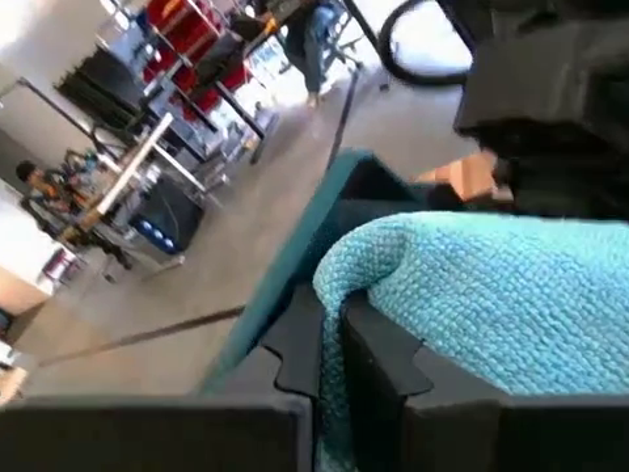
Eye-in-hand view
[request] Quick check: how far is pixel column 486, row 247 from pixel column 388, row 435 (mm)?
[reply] 50
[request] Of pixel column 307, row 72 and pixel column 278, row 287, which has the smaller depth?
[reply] pixel column 278, row 287
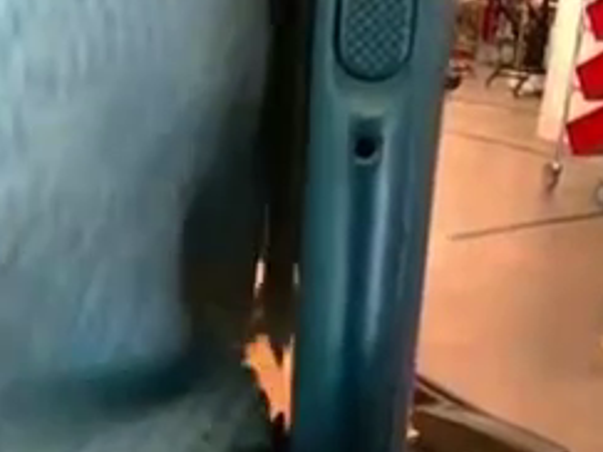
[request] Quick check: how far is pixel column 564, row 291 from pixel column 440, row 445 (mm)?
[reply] 2948
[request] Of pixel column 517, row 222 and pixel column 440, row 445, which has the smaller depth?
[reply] pixel column 440, row 445
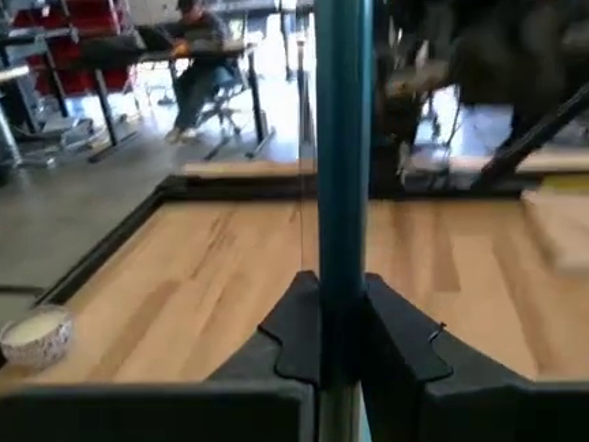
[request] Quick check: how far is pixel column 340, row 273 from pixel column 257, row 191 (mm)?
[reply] 690
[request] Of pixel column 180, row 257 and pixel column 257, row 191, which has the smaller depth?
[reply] pixel column 180, row 257
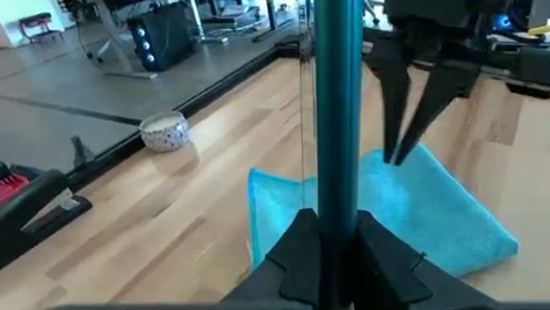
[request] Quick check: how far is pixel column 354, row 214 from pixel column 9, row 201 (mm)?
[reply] 455
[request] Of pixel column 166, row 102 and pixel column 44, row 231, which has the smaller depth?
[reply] pixel column 44, row 231
